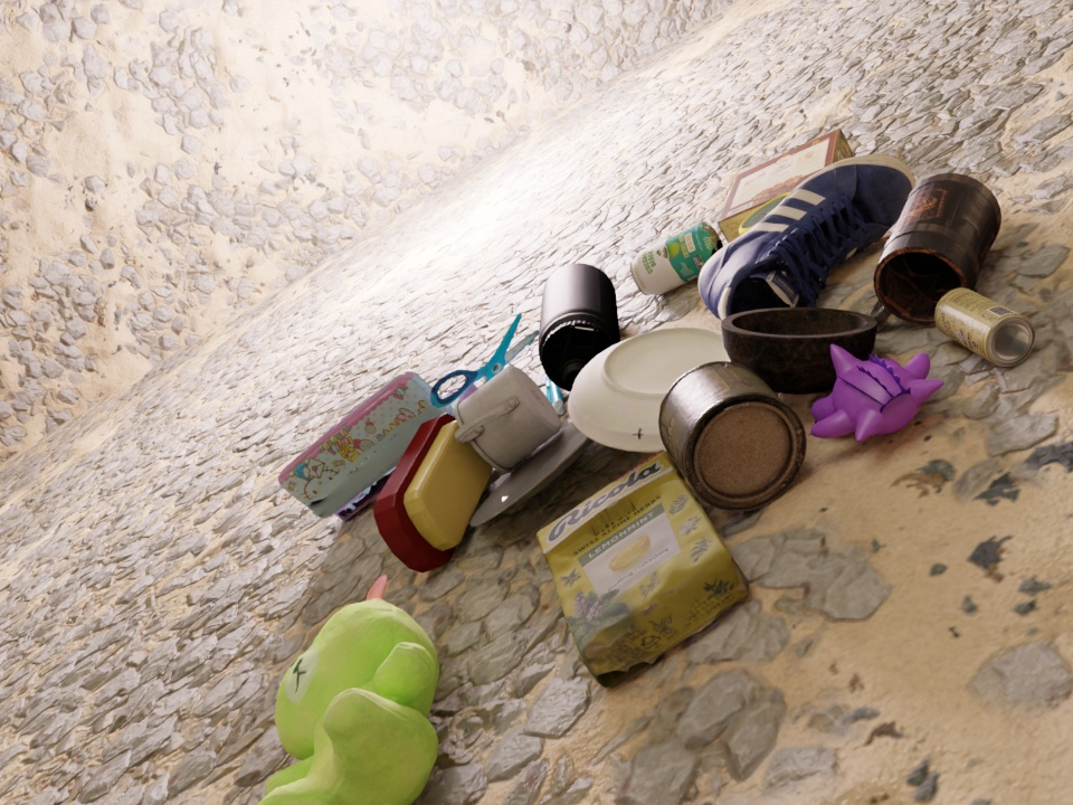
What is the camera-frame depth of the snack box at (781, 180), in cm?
119.6
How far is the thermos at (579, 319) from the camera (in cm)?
109.9
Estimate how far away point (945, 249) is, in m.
0.800
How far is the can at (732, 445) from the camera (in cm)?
74.1
